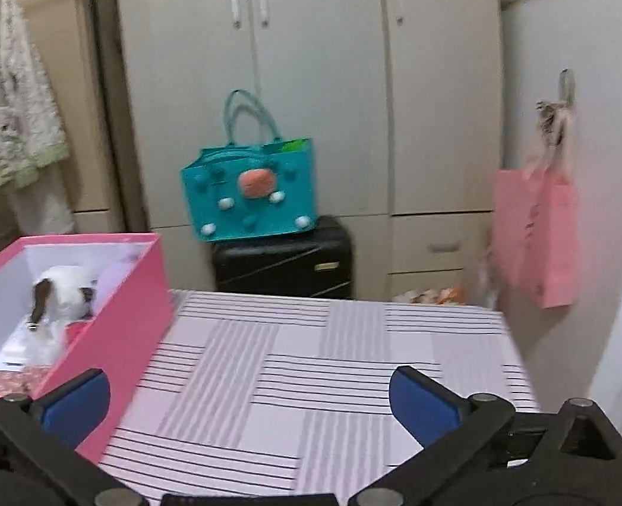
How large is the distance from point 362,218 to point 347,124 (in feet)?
0.894

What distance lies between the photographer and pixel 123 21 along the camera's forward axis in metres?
0.994

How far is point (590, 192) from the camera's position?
769mm

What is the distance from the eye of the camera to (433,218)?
128.2cm

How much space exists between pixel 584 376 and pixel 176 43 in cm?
125.0

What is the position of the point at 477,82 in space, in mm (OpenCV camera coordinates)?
(481, -476, 1126)

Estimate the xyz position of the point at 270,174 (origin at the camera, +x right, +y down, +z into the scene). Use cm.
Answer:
(-8.8, -17.6, 98.0)

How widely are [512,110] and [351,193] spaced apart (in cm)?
54.4

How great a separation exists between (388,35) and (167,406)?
1.052 m

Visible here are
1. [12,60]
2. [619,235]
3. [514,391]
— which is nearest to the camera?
[514,391]

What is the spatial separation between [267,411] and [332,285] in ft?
2.363

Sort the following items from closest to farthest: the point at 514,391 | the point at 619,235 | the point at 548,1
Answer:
the point at 514,391
the point at 619,235
the point at 548,1

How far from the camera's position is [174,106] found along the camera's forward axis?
1.100m

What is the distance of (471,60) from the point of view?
3.610 ft

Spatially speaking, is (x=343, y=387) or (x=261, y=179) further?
(x=261, y=179)

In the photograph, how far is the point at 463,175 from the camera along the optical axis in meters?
1.233

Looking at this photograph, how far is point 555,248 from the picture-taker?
2.702 ft

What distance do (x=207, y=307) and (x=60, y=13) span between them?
3.701 ft

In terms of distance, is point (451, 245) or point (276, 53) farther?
point (451, 245)

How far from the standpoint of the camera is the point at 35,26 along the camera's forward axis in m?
1.049

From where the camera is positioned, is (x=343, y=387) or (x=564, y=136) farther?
(x=564, y=136)

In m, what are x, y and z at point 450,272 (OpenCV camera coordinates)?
(0.444, 0.056, 1.358)

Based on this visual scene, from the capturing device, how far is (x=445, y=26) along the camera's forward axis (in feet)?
3.476
